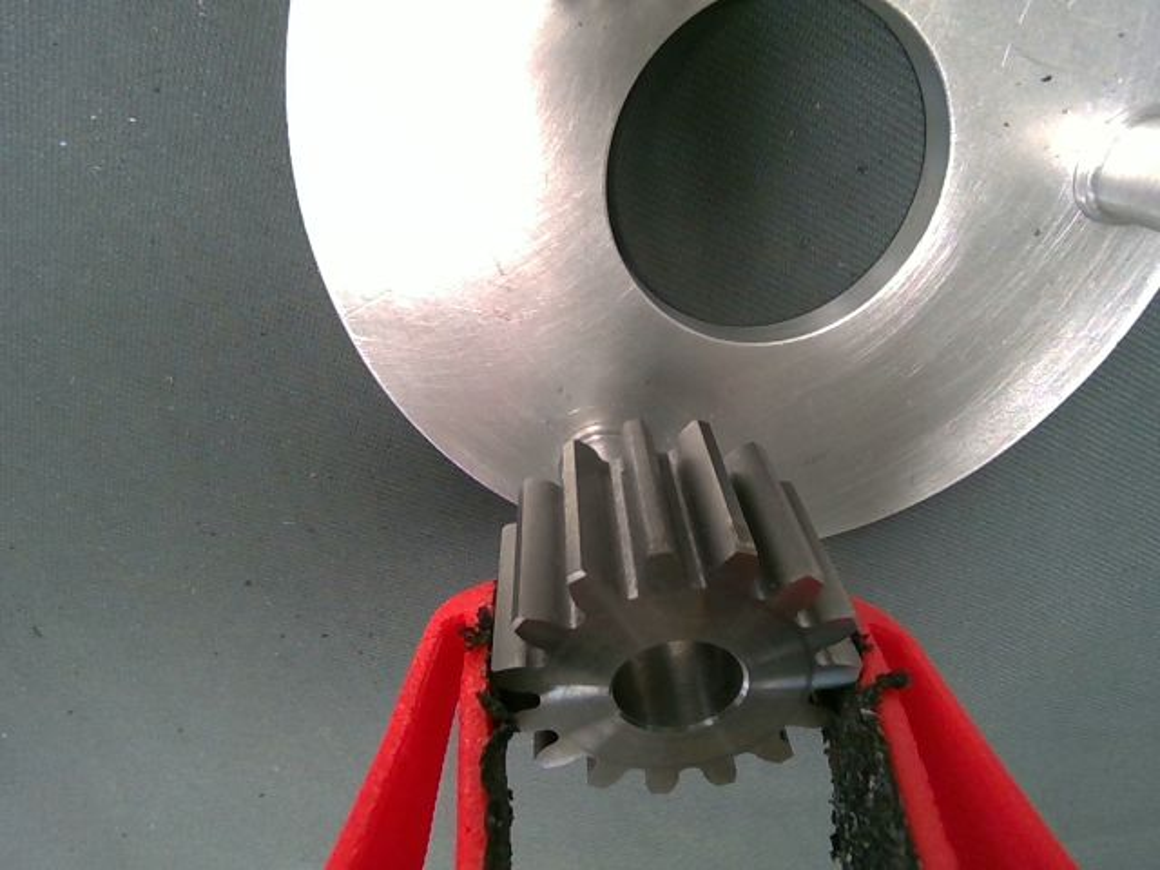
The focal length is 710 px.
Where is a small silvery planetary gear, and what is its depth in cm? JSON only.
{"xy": [675, 611], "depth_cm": 7.3}
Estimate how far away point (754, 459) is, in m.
0.087
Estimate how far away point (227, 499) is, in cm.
13.0
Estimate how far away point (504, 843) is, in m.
0.069
